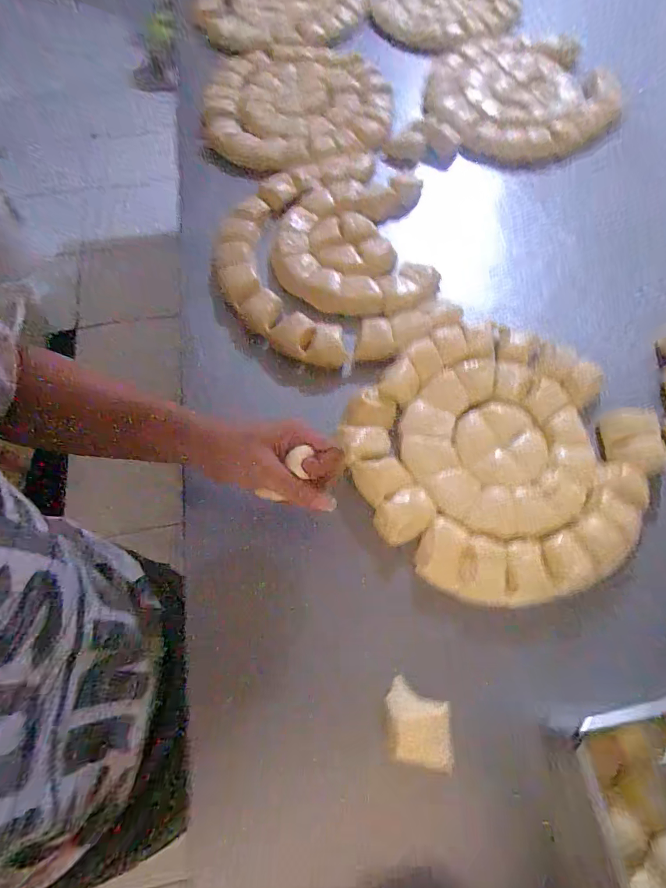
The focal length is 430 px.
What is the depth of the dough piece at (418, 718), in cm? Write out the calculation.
Edge pixels: (402, 676), (409, 765)
True size ≈ 6.6 cm
Size in pixels = √((409 - 402)² + (765 - 676)²) = 89 px
Depth = focal length × true size / size in pixels = 430 × 6.6 / 89 = 31.9 cm
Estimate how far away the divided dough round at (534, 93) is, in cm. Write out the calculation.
Edge pixels: (422, 104), (622, 104)
True size ≈ 31.1 cm
Size in pixels = 622 - 422 = 200 px
Depth = focal length × true size / size in pixels = 430 × 31.1 / 200 = 66.9 cm
